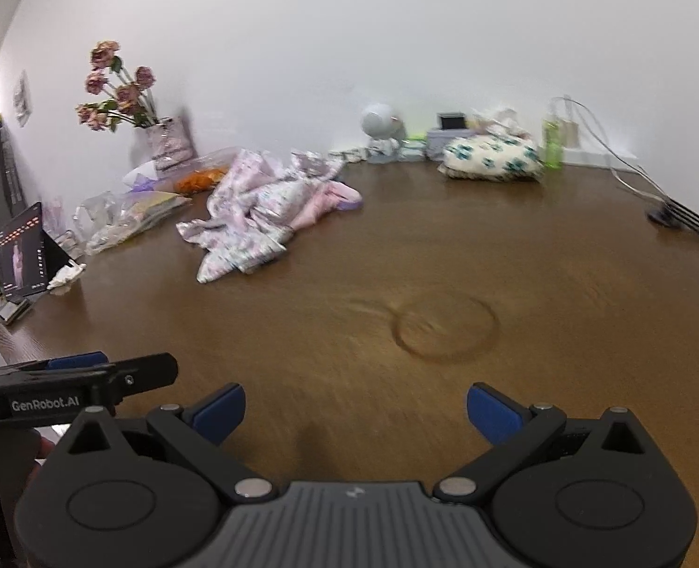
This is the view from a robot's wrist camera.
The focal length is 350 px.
camera range to point (402, 230): 39.5 cm
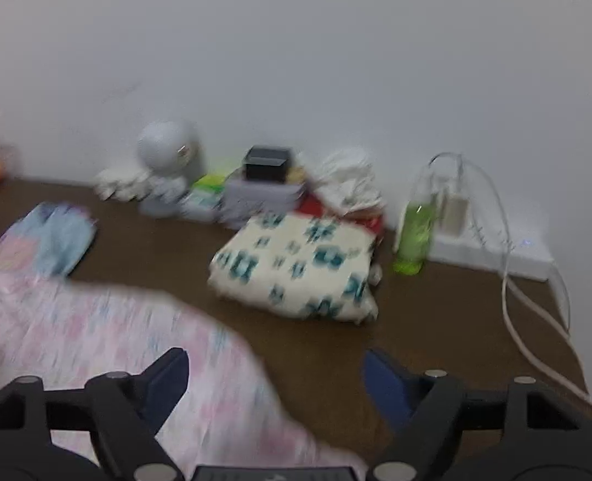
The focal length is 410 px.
camera range to point (43, 224): 48.0 cm
